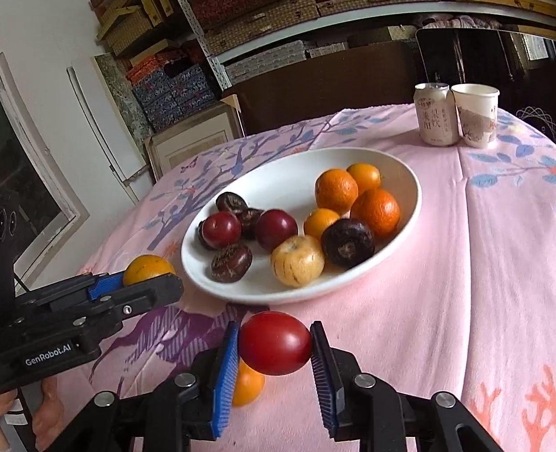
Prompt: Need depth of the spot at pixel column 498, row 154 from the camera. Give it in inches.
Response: I'd estimate 10.6 inches.

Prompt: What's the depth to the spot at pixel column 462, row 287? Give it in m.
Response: Roughly 0.164 metres from the viewpoint.

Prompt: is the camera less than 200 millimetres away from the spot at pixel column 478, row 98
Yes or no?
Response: No

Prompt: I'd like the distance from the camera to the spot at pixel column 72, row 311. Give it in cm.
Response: Roughly 10.5 centimetres from the viewpoint.

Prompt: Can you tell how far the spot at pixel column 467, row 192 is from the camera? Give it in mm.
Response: Looks like 240 millimetres.

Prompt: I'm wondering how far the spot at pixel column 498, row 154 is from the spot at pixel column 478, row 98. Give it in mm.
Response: I'd say 79 millimetres.

